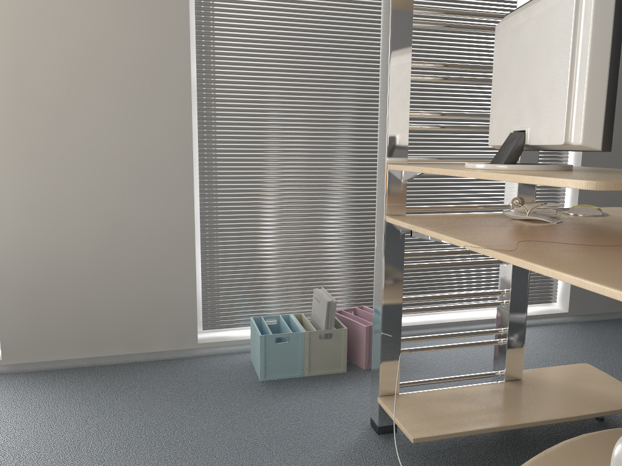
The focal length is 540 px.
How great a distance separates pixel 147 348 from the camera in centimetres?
239

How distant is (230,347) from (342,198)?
88cm

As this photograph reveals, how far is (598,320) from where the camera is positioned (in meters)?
2.99

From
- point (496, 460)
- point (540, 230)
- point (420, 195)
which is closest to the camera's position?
point (540, 230)

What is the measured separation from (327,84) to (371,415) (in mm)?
1477

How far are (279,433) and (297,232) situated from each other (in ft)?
3.36

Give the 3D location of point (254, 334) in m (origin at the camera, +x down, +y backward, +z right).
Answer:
(0.43, -2.29, -0.24)

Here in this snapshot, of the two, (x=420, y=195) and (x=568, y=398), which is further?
(x=420, y=195)

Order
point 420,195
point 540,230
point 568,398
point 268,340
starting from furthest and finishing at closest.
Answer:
point 420,195 > point 268,340 > point 568,398 > point 540,230

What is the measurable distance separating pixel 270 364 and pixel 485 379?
2.89 ft

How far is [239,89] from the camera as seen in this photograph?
2.39 meters

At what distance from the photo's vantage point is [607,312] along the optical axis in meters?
3.04

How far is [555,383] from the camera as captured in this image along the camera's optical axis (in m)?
1.86

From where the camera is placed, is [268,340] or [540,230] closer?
[540,230]

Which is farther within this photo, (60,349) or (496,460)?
(60,349)

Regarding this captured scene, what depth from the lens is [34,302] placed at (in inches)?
88.1

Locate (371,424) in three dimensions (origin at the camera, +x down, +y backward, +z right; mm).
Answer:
(651, -1831, 205)

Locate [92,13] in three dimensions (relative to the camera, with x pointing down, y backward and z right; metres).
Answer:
(-0.87, -2.13, -0.86)

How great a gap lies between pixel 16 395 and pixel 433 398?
1.54 meters

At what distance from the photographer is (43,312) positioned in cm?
225

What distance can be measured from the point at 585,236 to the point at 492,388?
0.75 metres

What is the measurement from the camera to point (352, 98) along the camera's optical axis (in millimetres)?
2532

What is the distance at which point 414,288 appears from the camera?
277 cm
